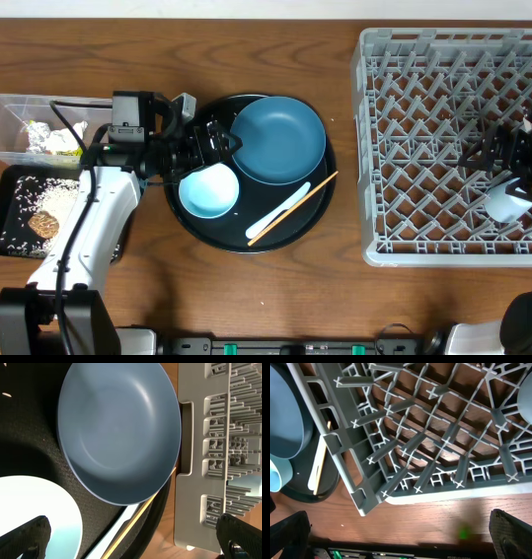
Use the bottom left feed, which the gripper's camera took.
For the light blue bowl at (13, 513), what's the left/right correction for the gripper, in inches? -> 4.7 inches to the left, approximately.
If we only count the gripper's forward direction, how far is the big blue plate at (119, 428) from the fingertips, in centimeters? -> 18.9 centimeters ahead.
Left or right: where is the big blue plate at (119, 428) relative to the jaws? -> Left for the big blue plate at (119, 428).
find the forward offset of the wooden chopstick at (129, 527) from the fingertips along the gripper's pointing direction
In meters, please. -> The wooden chopstick at (129, 527) is 0.131 meters ahead.
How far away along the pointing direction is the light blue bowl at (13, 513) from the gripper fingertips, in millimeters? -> About 64 millimeters along the axis.
